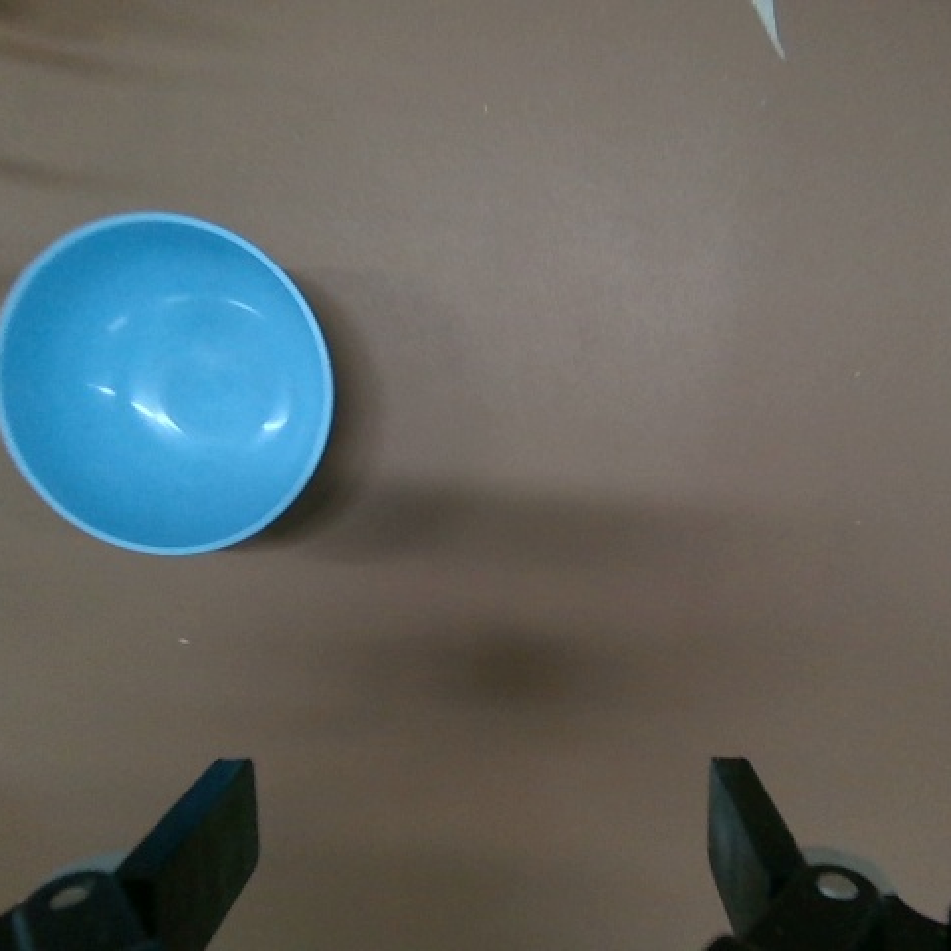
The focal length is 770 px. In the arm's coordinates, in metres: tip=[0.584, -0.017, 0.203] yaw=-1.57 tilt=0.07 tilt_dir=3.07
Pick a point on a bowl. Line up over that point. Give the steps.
Bowl: pixel (161, 383)
Spot straight below the gripper: (514, 546)
Error right in the image ≈ -0.155 m
Error up in the image ≈ 0.080 m
Image right, in the arm's axes = (cos(yaw), sin(yaw)) = (cos(-1.57), sin(-1.57)) = (0.001, -1.000)
Image up, in the arm's axes = (-sin(yaw), cos(yaw)) = (1.000, 0.001)
Move = error right * image right + error up * image up = -0.155 * (0.001, -1.000) + 0.080 * (1.000, 0.001) = (0.080, 0.155) m
Goal = tip + move = (0.584, -0.017) + (0.080, 0.155) = (0.664, 0.138) m
Length of the move = sqrt(0.080^2 + 0.155^2) = 0.174 m
Lined up to begin with (within 0.02 m)? 0.174 >= 0.02, so no
